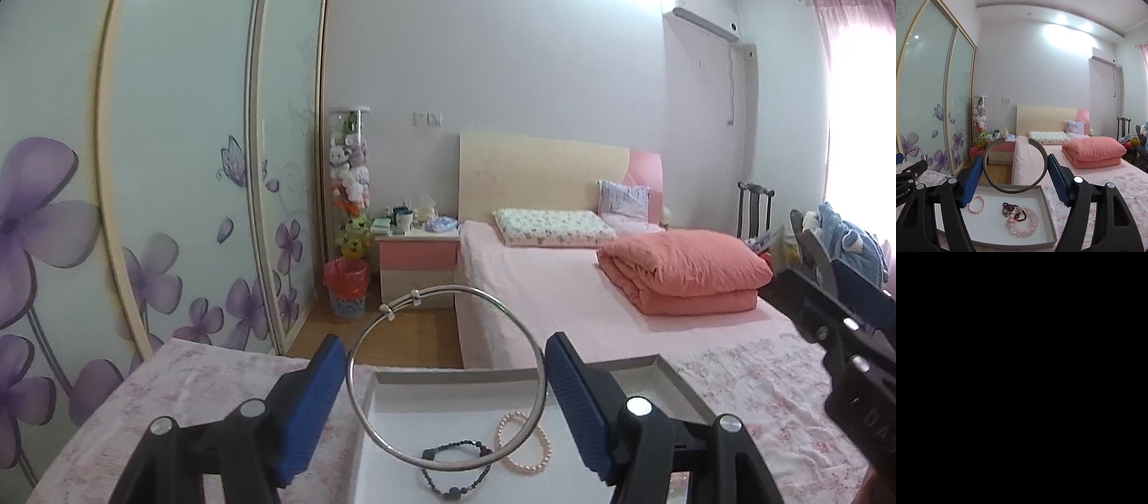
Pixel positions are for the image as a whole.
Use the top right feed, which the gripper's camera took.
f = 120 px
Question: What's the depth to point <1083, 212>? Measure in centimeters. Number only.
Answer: 4.5

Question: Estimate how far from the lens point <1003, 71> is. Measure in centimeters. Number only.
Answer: 204.9

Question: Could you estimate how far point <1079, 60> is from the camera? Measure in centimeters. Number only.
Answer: 205.3

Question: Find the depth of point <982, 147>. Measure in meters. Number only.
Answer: 1.966

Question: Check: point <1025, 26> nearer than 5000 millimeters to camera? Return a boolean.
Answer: True

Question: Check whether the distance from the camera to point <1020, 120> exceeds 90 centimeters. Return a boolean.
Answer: True

